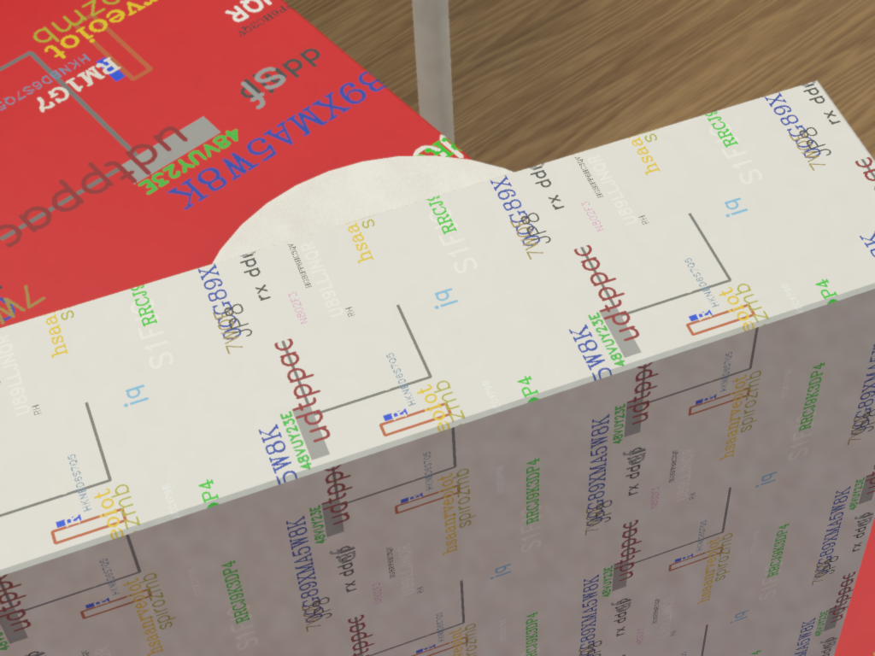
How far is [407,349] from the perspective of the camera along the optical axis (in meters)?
0.352

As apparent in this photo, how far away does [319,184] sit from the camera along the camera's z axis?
2.555ft

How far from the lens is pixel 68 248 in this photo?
2.587 feet

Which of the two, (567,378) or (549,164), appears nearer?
(567,378)

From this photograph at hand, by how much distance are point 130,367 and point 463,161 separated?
1.457ft

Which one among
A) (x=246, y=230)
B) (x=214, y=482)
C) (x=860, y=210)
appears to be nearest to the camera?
(x=214, y=482)

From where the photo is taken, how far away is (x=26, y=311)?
76.8cm

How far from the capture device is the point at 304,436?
1.118ft

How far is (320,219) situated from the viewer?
775 millimetres

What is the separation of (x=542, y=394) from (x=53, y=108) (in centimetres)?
54.7

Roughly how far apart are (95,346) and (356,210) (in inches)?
16.83

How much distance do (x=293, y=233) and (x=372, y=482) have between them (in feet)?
1.419

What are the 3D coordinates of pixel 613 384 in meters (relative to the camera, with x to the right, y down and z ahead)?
(0.034, 0.011, 0.350)

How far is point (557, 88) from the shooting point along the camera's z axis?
1742 mm

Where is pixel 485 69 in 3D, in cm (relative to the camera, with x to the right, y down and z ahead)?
(4.7, -25.2, 176.2)

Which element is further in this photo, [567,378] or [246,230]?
[246,230]

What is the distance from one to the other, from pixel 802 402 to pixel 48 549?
0.159m

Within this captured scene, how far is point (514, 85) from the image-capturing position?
5.730 ft

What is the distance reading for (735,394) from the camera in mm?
370

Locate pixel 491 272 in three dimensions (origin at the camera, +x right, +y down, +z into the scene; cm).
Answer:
(1.1, -1.1, 36.3)

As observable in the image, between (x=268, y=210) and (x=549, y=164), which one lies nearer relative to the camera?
(x=549, y=164)

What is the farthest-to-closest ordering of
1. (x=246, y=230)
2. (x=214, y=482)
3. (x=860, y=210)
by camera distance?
(x=246, y=230) > (x=860, y=210) > (x=214, y=482)

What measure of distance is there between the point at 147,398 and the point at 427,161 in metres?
0.448
